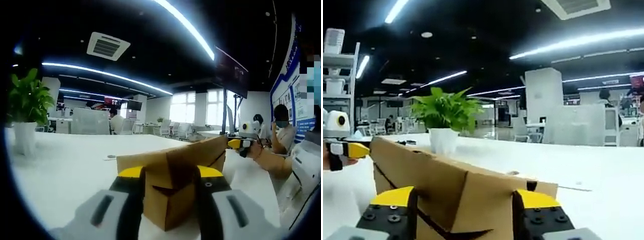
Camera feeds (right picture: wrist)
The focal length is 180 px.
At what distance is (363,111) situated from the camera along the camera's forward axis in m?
4.886

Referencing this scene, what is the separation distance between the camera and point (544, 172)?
1.710 ft

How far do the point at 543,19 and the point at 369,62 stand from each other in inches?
176.88

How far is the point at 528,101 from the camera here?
528.6 cm

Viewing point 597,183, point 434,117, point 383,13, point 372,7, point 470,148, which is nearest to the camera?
point 597,183

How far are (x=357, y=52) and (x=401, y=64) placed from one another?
2822mm

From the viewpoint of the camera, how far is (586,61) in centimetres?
449.2

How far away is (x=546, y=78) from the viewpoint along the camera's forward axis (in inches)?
210.67

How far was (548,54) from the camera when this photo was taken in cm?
429.3

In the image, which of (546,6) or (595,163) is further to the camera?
(546,6)

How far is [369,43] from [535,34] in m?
3.577

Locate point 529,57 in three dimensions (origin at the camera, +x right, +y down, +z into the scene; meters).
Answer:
(1.294, -1.673, 4.529)

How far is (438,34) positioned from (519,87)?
3.223 meters

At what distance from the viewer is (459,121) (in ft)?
2.807

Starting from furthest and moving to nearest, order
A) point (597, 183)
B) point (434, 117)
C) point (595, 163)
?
1. point (434, 117)
2. point (595, 163)
3. point (597, 183)

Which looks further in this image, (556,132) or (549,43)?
(549,43)

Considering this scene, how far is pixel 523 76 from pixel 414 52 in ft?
11.498

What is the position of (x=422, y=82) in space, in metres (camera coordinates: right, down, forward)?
(-2.054, -1.258, 5.661)

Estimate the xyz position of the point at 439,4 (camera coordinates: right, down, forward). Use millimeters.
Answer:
(-606, -1768, 2209)

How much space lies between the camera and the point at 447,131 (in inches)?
33.10

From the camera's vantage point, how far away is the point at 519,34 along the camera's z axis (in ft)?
10.630

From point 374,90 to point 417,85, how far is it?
1.494m

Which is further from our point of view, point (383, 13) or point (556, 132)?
point (383, 13)
